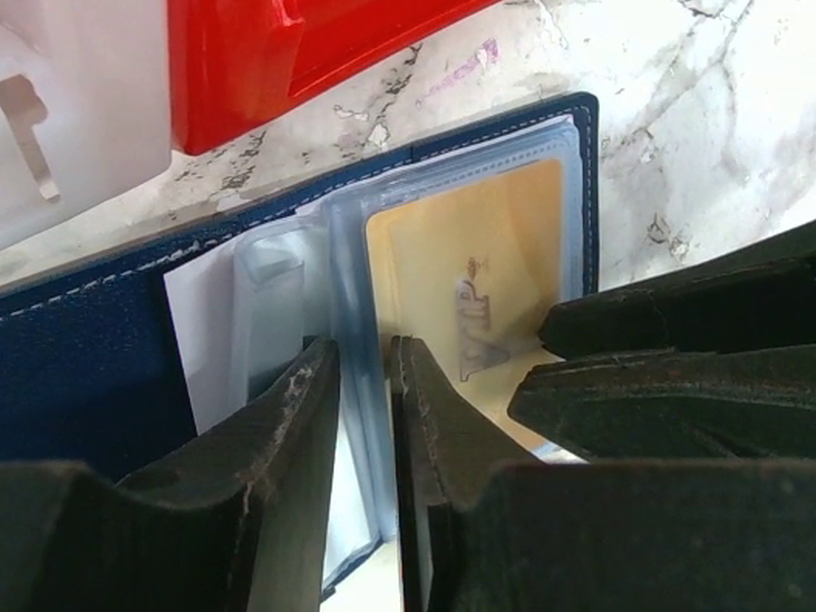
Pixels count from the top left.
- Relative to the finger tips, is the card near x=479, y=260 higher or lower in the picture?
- The card near x=479, y=260 is higher in the picture.
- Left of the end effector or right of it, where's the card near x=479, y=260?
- In this image, the card near x=479, y=260 sits on the gripper's right.
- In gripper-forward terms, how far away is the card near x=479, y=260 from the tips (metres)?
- Along the tool axis, the card near x=479, y=260 sits beyond the tool tip by 0.024 m.
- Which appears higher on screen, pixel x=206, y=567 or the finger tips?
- The finger tips are higher in the 2D image.
